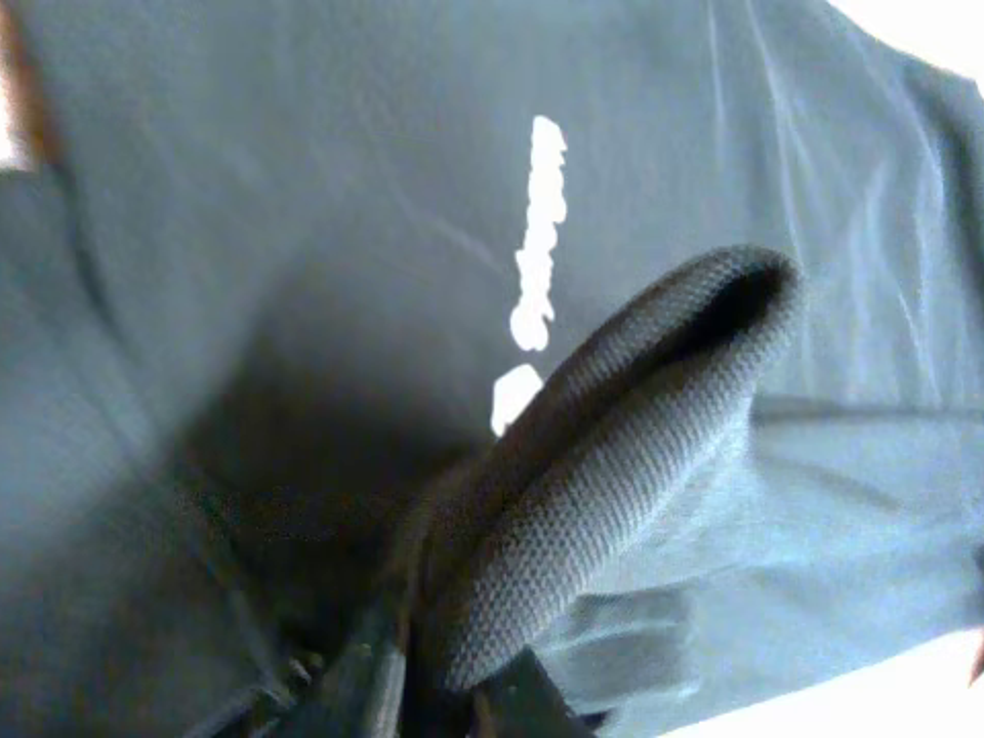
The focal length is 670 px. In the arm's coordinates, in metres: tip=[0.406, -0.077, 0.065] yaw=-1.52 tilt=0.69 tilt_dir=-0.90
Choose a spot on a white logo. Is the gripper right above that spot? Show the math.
White logo: pixel (534, 290)
Spot straight below the gripper: (243, 483)
Offset right in the picture: about 0.094 m
Offset up in the picture: about 0.050 m
Picture right, in the arm's axes = (cos(yaw), sin(yaw)) = (cos(-1.52), sin(-1.52)) = (0.051, -0.999)
Picture up, in the arm's axes = (-sin(yaw), cos(yaw)) = (0.999, 0.051)
Move = offset right * picture right + offset up * picture up = 0.094 * (0.051, -0.999) + 0.050 * (0.999, 0.051) = (0.055, -0.091) m
New position = tip + move = (0.406, -0.077) + (0.055, -0.091) = (0.461, -0.168) m
Length of the move = sqrt(0.055^2 + (-0.091)^2) = 0.106 m
Lined up (within 0.02 m)? 0.106 >= 0.02, so no
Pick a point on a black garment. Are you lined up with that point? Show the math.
Black garment: pixel (130, 335)
Spot straight below the gripper: (243, 483)
Offset right in the picture: about -0.025 m
Offset up in the picture: about 0.037 m
Picture right, in the arm's axes = (cos(yaw), sin(yaw)) = (cos(-1.52), sin(-1.52)) = (0.051, -0.999)
Picture up, in the arm's axes = (-sin(yaw), cos(yaw)) = (0.999, 0.051)
Move = offset right * picture right + offset up * picture up = -0.025 * (0.051, -0.999) + 0.037 * (0.999, 0.051) = (0.036, 0.027) m
New position = tip + move = (0.406, -0.077) + (0.036, 0.027) = (0.442, -0.050) m
Length of the move = sqrt(0.036^2 + 0.027^2) = 0.045 m
Lined up (within 0.02 m)? 0.045 >= 0.02, so no
